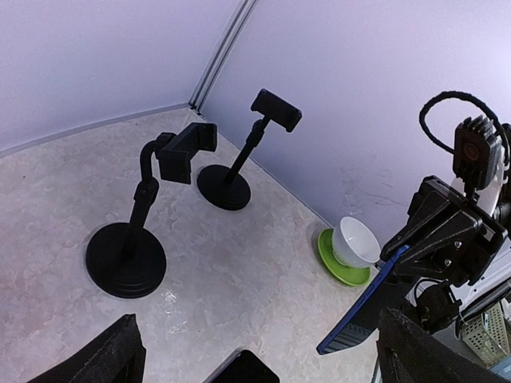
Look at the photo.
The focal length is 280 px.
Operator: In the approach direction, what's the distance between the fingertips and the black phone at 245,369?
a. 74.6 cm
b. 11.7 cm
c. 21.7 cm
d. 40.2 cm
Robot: b
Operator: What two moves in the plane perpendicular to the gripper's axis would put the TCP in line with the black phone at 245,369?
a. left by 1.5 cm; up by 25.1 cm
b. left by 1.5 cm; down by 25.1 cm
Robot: b
